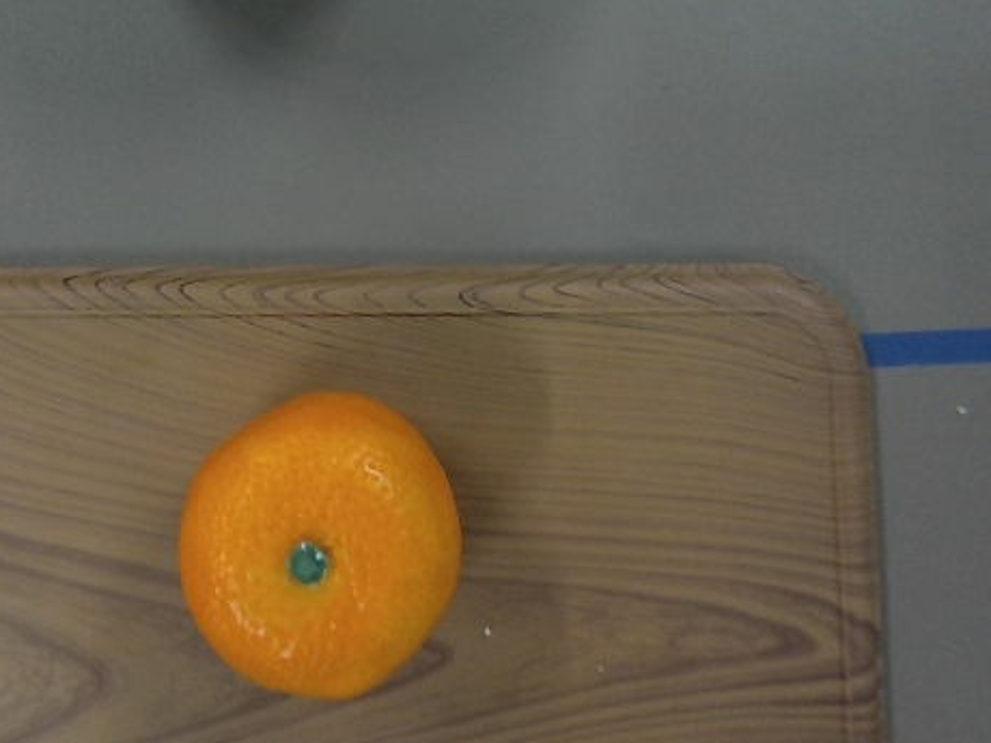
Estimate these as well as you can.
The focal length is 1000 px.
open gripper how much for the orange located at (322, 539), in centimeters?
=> 6.9 centimeters or so.
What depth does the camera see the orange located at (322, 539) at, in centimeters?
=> Somewhere near 23.1 centimeters.
